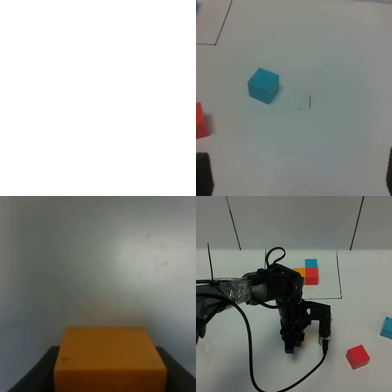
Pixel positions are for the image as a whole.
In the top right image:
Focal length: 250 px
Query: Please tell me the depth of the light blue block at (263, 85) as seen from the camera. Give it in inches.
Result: 16.3in
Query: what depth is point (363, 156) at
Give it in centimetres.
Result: 38.5cm
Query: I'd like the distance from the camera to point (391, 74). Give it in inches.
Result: 19.8in
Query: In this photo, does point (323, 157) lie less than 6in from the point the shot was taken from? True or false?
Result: False
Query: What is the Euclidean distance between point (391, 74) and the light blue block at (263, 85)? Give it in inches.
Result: 10.4in
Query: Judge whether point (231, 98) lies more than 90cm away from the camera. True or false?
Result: False
